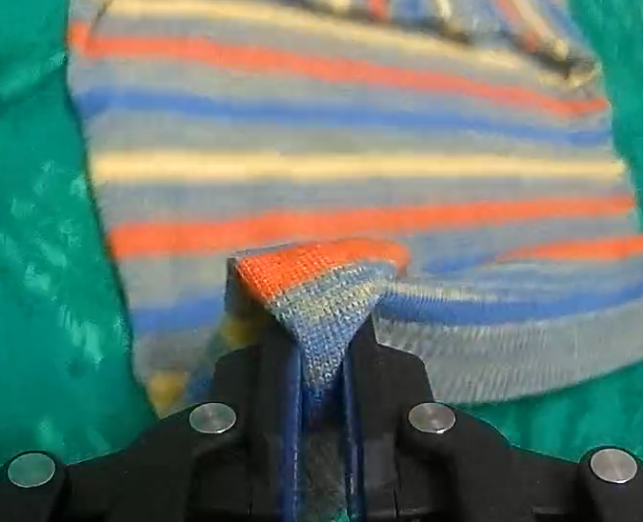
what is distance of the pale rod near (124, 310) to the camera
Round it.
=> I can't see the pale rod here.
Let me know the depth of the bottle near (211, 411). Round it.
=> I can't find the bottle in this picture.
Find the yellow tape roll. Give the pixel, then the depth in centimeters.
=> I can't spot any yellow tape roll.
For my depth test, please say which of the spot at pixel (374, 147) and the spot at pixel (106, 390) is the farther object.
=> The spot at pixel (374, 147), it's more distant.
